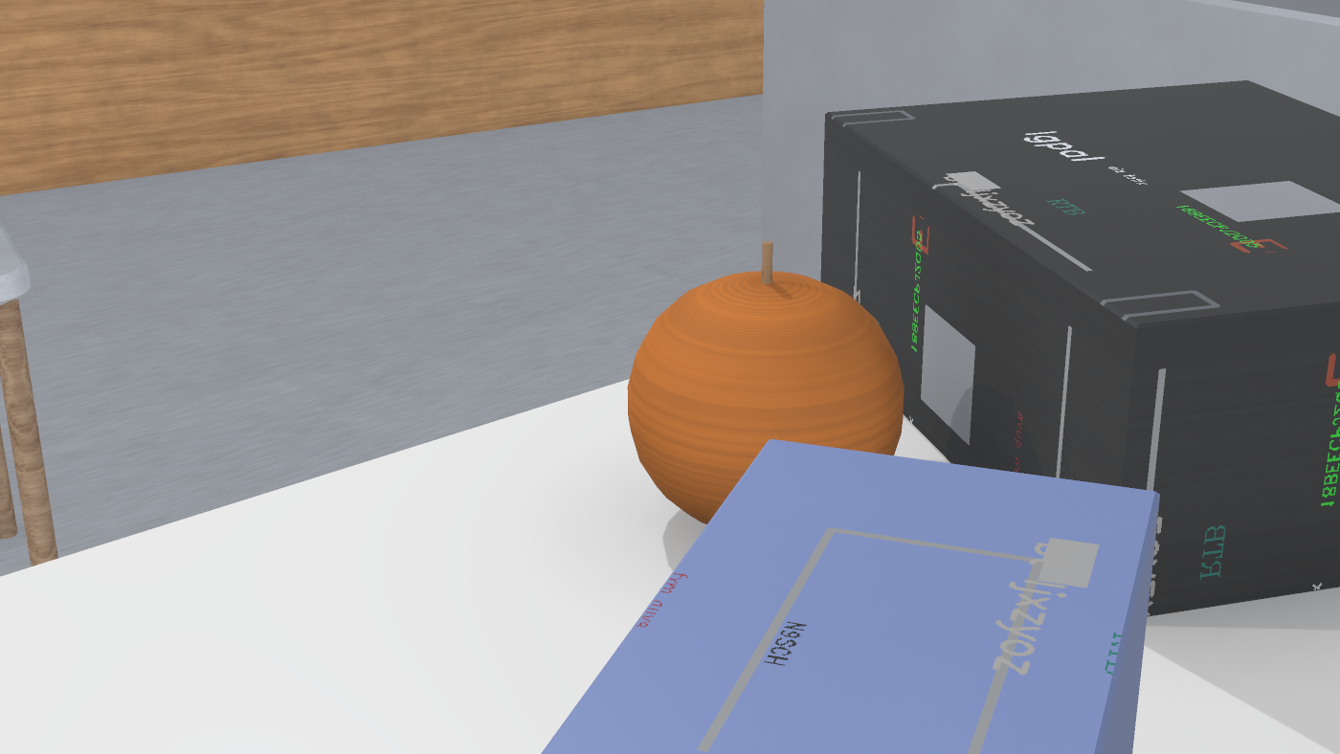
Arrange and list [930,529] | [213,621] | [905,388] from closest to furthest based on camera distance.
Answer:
[930,529]
[213,621]
[905,388]

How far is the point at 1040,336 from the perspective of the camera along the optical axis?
0.425 meters

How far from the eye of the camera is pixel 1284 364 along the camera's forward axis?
1.293 feet

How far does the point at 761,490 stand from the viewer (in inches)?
11.88

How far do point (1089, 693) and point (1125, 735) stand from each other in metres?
0.048

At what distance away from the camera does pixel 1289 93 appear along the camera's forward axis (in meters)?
1.120

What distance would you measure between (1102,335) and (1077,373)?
0.016m

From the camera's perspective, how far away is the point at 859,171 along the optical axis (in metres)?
0.530

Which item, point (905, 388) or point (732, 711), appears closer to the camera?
point (732, 711)

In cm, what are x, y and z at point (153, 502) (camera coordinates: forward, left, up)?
(232.2, 66.7, -16.3)

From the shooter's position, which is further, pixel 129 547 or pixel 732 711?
pixel 129 547

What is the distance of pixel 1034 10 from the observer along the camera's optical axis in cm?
126.0

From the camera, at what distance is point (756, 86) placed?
435.3cm

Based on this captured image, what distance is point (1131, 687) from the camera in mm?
288

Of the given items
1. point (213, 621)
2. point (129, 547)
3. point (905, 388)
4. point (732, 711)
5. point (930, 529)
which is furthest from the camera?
point (905, 388)

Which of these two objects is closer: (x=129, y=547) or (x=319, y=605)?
(x=319, y=605)

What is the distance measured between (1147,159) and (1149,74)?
73.6cm

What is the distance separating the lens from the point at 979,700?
0.793 feet

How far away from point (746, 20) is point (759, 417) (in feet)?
12.998

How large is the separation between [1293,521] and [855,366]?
10.6 centimetres

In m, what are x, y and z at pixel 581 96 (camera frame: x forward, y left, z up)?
(4.142, 0.204, 0.647)

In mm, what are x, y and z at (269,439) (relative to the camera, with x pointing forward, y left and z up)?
(2502, 557, -87)

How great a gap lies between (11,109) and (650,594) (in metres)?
3.453
